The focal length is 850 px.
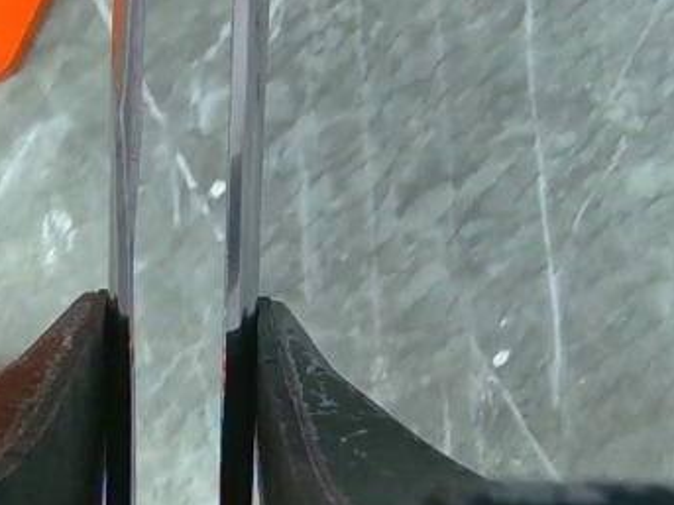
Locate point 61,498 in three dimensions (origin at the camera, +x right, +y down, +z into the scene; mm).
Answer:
(-29, 26, 86)

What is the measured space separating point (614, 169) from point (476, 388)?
0.369 ft

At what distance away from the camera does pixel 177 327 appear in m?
0.35

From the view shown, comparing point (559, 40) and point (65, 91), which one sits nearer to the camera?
point (65, 91)

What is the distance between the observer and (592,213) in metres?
0.39

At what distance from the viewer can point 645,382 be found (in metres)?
0.40

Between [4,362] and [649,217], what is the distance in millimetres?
285

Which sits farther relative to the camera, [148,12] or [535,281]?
[535,281]

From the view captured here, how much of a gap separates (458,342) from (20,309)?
0.613ft

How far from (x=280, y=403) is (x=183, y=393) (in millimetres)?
270

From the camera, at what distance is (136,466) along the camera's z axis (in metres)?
0.35

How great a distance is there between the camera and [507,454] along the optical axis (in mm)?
386

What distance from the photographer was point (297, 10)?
1.166 ft

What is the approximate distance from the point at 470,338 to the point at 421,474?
306 mm

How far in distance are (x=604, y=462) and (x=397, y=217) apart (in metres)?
0.14

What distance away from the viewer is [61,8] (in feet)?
1.10

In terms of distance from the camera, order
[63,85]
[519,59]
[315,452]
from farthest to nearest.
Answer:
[519,59] → [63,85] → [315,452]

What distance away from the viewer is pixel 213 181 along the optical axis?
0.35 meters

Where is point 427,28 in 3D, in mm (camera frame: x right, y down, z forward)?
(37, -96, 367)

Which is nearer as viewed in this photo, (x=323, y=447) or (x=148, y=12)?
(x=323, y=447)

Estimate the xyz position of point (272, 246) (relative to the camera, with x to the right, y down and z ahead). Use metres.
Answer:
(-0.028, -0.003, 0.359)

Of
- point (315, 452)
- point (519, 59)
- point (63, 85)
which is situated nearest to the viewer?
point (315, 452)

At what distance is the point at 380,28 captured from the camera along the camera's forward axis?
14.28 inches
